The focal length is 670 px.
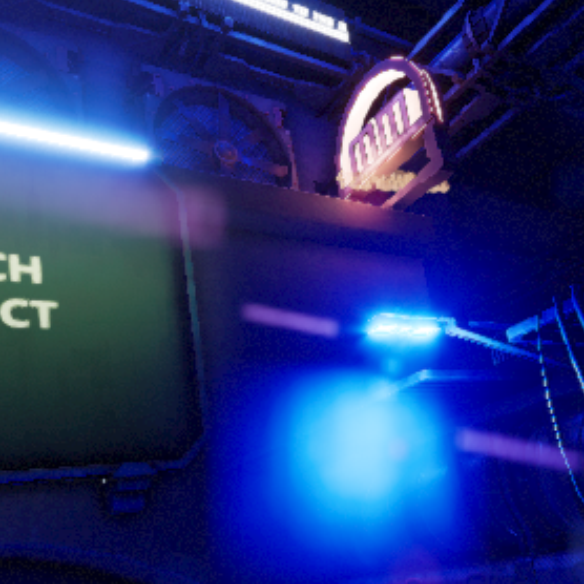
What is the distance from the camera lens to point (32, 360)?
10.9 m

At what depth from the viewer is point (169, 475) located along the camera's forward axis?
38.6 ft

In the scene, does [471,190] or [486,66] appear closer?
[486,66]

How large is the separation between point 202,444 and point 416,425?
3.73 m

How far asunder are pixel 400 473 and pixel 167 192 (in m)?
6.76

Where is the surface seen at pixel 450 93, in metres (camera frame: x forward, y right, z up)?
(17.24, 4.10, 4.89)

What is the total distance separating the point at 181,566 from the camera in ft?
36.8

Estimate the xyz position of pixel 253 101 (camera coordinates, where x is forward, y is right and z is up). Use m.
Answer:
(19.16, -0.87, 4.95)

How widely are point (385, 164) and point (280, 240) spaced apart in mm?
4126

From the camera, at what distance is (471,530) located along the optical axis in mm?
9324

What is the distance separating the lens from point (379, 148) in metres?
17.6

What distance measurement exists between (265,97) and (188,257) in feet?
31.2

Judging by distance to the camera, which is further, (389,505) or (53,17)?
(53,17)

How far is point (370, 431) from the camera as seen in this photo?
979 cm

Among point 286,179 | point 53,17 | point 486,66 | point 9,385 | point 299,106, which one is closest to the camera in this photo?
point 9,385

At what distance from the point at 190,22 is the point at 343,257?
690 cm

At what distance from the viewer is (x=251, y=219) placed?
14.6 metres

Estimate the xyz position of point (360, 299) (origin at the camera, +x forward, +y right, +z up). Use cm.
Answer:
(1547, 165, -24)

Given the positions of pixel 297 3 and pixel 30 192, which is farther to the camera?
pixel 297 3

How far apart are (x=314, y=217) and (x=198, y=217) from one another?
2614mm

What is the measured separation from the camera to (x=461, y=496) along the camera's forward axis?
949cm

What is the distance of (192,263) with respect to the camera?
42.0 ft

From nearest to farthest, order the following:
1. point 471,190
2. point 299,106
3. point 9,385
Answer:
point 9,385 → point 299,106 → point 471,190
